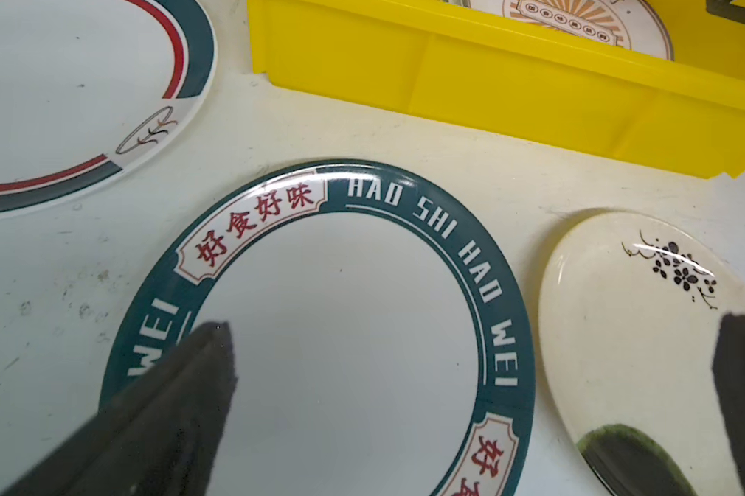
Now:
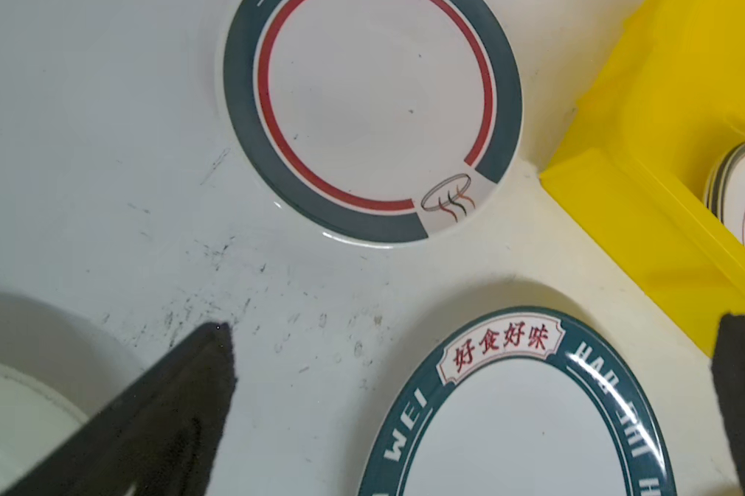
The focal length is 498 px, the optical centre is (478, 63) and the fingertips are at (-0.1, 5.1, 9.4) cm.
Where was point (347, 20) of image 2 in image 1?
out of view
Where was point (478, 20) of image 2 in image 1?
out of view
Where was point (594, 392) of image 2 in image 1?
[384, 211]
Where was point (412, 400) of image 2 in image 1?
[152, 311]
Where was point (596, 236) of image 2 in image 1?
[344, 94]
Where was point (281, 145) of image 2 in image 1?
out of view
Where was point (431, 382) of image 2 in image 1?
[174, 286]
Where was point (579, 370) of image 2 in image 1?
[360, 201]
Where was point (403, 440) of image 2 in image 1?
[157, 352]
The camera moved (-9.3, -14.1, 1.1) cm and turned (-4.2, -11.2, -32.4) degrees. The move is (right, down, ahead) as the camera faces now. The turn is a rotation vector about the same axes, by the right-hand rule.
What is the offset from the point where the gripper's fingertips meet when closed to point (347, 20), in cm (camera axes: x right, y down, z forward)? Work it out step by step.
In image 1: out of view, so can't triangulate
Estimated depth ≈ 30.7 cm
Right of the camera ≈ -8.0 cm
Down from the camera ≈ -2.5 cm
From the fingertips = (right, down, depth) - fingertips = (-8.0, -2.5, 30.7) - (-0.1, 5.1, 9.4) = (-7.9, -7.6, 21.3) cm
If I closed now, would that point be between the fingertips? no
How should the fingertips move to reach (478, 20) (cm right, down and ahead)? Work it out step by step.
In image 1: out of view, so can't triangulate
Estimated depth ≈ 34.2 cm
Right of the camera ≈ 0.0 cm
Down from the camera ≈ -2.8 cm
From the fingertips = (right, down, depth) - fingertips = (0.0, -2.8, 34.2) - (-0.1, 5.1, 9.4) = (0.1, -7.9, 24.8) cm
If I closed now, would that point be between the fingertips? no
